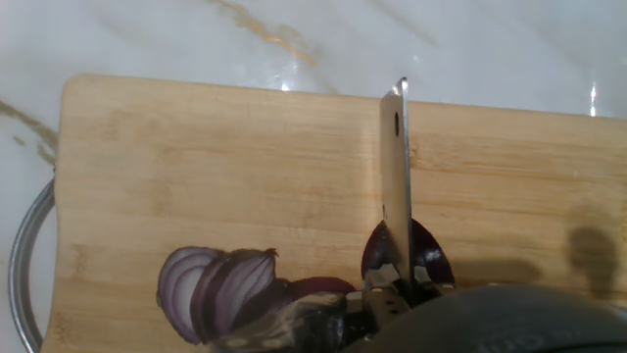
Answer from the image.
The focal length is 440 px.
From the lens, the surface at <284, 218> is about 25 cm away.
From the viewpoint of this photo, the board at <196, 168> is 25 cm away.
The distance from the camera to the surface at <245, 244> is 25 cm.
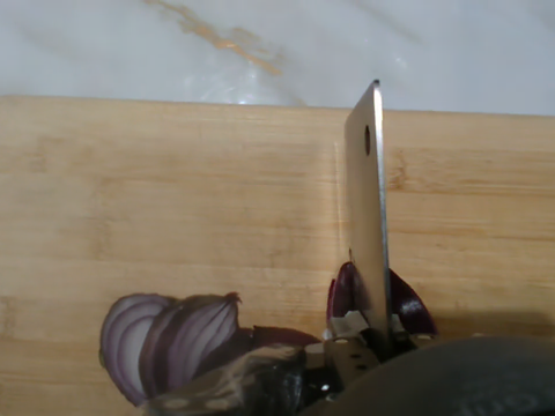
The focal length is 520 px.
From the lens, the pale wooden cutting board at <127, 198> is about 25 cm away.
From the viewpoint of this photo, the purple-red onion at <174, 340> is 22 cm away.
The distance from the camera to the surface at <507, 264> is 25 cm.
